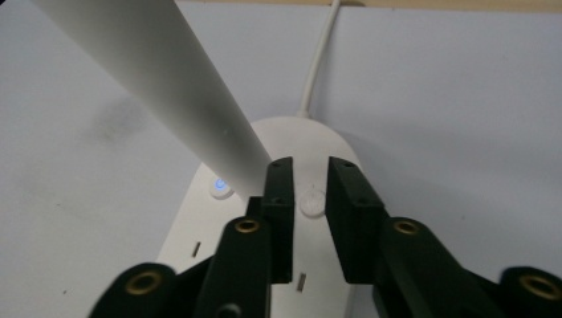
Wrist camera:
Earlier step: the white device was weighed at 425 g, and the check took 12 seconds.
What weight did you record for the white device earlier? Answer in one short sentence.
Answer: The recorded weight was 425 g.
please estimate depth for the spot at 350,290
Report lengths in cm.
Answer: I'd say 12.0 cm.
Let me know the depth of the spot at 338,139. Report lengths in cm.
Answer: Roughly 15.5 cm.
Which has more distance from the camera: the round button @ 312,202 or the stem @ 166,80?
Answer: The round button lies farther out.
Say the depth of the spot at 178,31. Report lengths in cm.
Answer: 6.2 cm, roughly.
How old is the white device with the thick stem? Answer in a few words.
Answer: Can't tell from the photo.
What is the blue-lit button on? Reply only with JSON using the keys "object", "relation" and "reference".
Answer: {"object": "blue-lit button", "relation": "on", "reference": "white base"}
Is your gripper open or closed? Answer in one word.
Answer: Open
